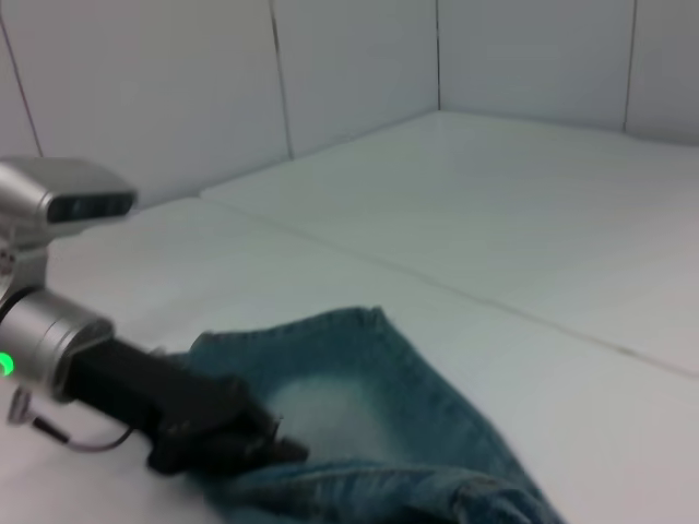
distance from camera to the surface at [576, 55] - 109.0 cm
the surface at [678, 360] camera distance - 53.5 cm
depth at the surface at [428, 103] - 126.8 cm
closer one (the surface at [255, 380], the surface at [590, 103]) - The surface at [255, 380]
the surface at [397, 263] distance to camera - 74.3 cm
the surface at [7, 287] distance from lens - 43.6 cm
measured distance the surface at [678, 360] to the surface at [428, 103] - 83.7 cm
